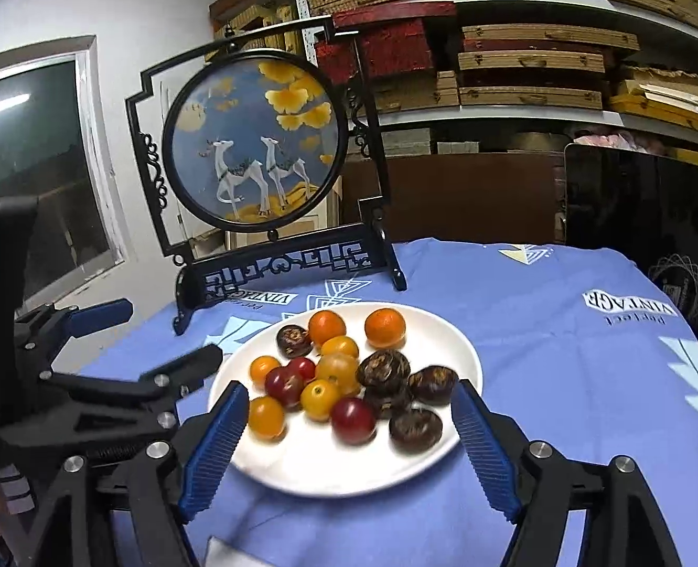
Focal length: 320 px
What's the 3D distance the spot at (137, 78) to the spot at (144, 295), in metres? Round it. Approximately 1.03 m
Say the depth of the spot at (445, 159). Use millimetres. Approximately 1063 mm
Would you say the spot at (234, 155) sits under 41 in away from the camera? Yes
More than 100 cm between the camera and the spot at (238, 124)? No
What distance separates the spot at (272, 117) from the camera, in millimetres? Approximately 444 mm
